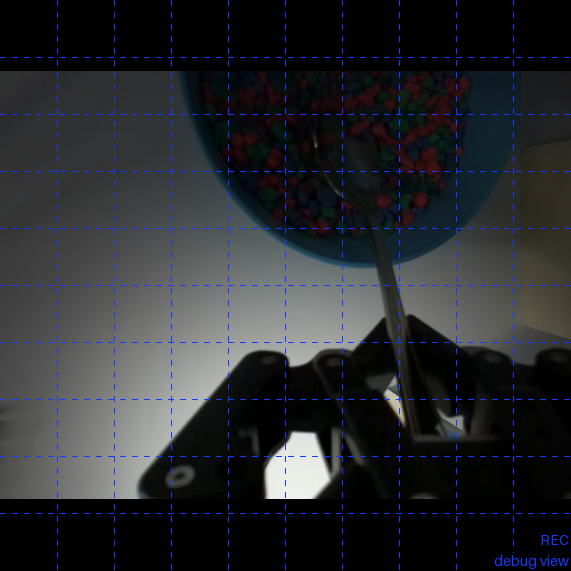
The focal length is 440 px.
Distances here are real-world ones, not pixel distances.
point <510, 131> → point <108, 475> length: 294 mm
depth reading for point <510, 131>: 227 mm
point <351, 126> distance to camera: 233 mm
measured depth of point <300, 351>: 282 mm
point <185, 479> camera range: 84 mm
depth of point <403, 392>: 100 mm
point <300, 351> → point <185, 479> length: 200 mm
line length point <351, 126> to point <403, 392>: 173 mm
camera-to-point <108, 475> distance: 256 mm
